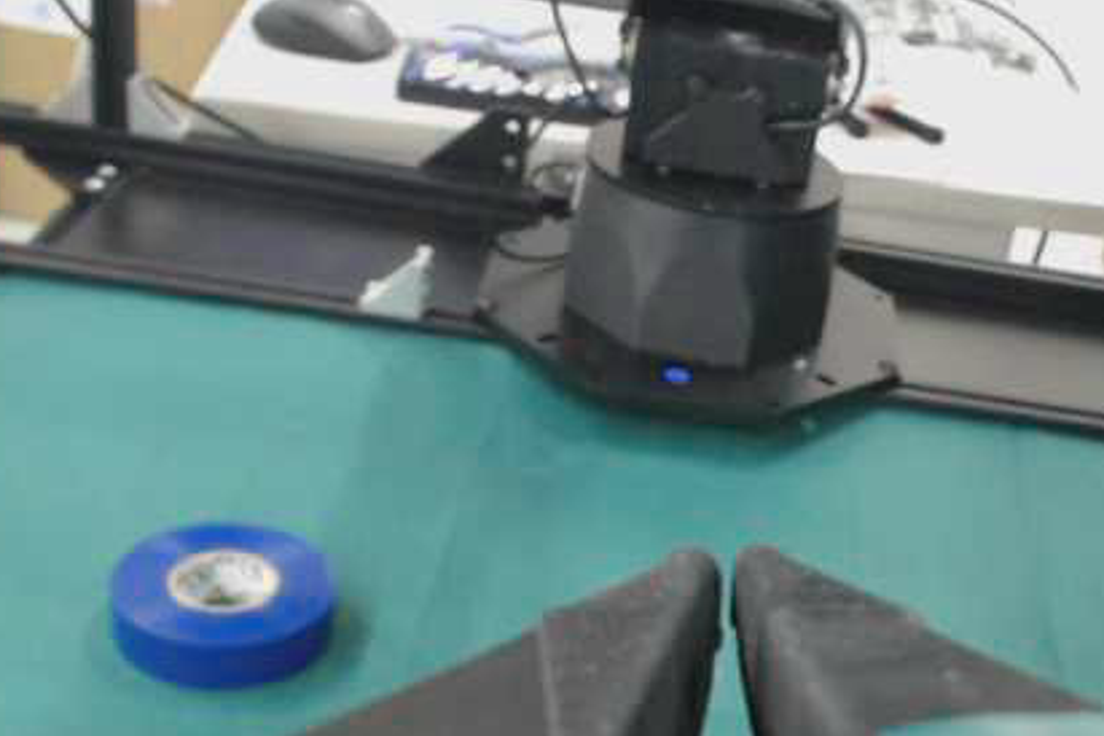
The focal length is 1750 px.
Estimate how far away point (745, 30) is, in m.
0.77
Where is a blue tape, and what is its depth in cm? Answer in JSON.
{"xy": [221, 605], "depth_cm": 59.1}
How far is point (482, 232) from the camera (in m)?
0.94
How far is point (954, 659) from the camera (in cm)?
11.6
